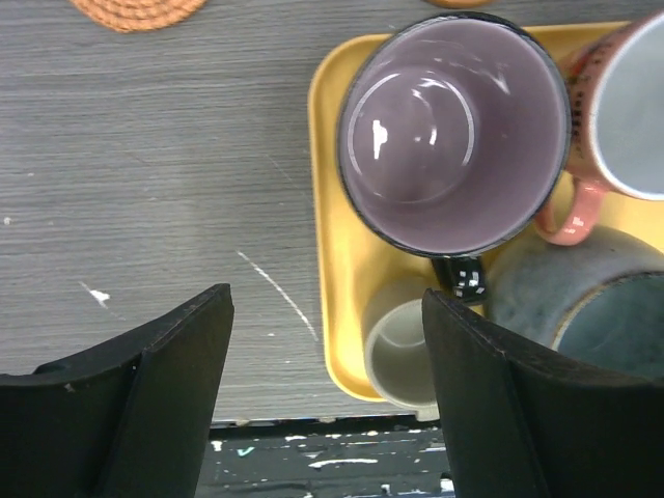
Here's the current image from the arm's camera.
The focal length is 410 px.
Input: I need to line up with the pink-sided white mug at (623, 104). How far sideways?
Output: right: 149 mm
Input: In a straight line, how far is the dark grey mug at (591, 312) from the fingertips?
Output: about 192 mm
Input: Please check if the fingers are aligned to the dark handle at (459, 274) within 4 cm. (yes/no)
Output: no
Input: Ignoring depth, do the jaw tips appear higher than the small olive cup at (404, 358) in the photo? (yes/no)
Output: yes
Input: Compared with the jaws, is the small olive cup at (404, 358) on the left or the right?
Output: right
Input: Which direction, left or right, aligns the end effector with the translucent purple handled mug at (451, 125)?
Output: right
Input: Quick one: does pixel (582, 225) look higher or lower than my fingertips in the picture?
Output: higher
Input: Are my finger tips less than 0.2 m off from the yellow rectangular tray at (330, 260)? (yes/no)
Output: yes
